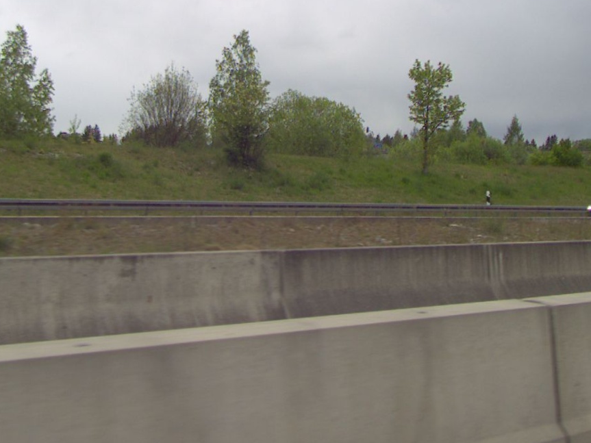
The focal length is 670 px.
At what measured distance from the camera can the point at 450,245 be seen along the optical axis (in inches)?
361

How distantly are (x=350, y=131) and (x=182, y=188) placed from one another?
744 inches

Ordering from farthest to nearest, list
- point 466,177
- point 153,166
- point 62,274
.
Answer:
point 466,177
point 153,166
point 62,274

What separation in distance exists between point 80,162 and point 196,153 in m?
7.50

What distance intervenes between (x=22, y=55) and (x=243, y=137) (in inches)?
491

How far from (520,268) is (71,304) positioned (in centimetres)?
659

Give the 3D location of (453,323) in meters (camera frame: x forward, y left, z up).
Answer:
(8.09, -1.79, -1.13)

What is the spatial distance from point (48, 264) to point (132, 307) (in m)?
0.91

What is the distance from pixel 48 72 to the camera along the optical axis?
1263 inches

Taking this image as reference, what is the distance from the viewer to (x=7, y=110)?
1222 inches

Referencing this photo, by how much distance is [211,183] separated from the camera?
30.1 metres

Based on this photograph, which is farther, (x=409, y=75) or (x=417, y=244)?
(x=409, y=75)

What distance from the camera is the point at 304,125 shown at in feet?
145

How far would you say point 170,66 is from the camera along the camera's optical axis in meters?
36.1

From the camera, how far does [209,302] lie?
686 cm

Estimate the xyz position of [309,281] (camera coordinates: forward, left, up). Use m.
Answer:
(7.62, -0.13, -0.65)

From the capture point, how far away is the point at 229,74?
4423 cm

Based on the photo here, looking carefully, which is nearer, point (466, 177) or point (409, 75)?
point (409, 75)

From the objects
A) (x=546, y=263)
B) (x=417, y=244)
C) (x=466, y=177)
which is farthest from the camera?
(x=466, y=177)

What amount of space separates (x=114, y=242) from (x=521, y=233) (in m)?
6.62

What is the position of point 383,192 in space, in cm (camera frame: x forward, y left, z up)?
(3619, -452, 148)

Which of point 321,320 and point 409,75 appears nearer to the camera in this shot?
point 321,320

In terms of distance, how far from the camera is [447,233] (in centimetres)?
1015
